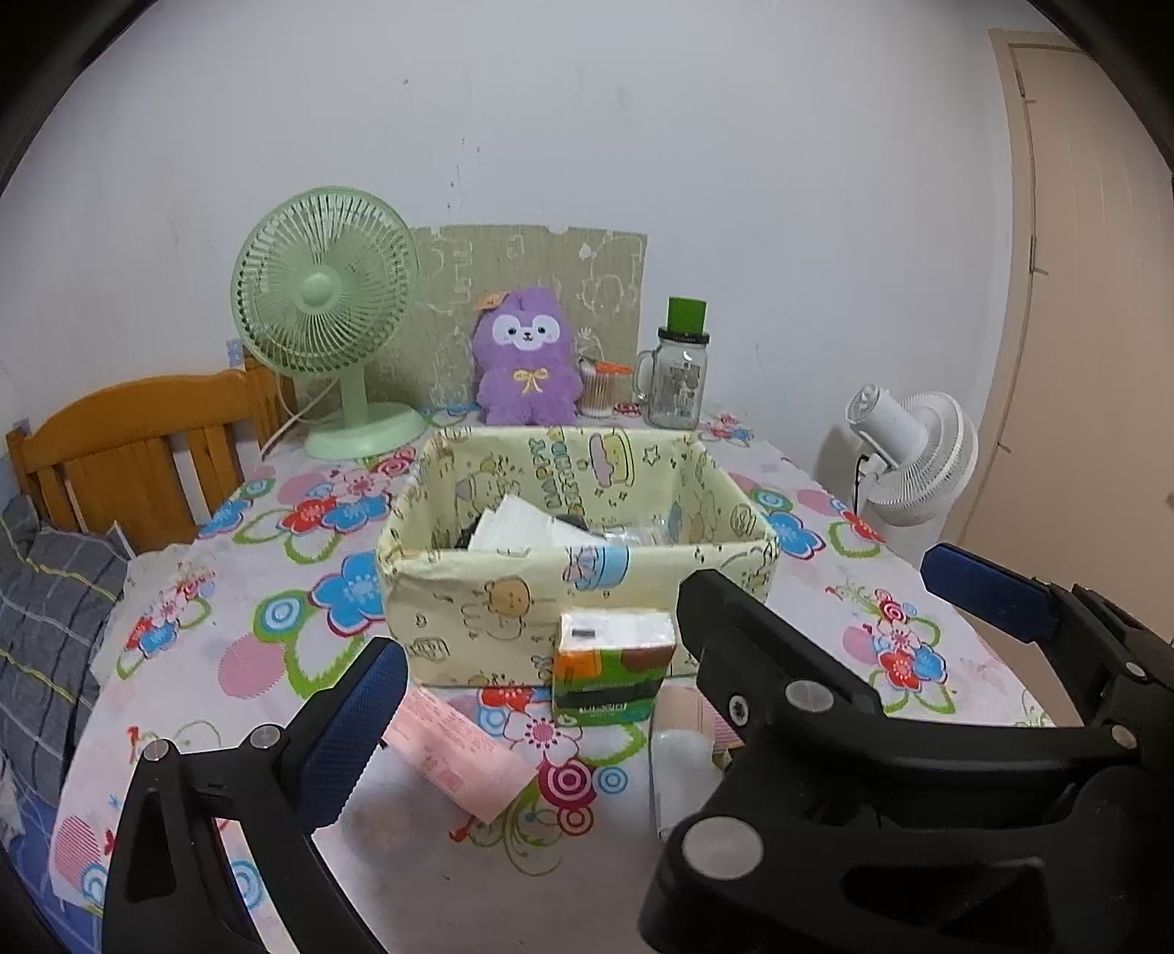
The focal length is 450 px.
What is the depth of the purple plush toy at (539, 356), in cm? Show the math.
Actual size ≈ 12.8 cm
Edges: (478, 363), (573, 353)
Apparent size = √((573 − 478)² + (363 − 353)²) = 96 px
Depth = focal length × actual size / apparent size = 450 × 12.8 / 96 = 60.0 cm
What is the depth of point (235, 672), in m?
0.213
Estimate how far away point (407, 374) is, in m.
0.630
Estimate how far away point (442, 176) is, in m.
0.489
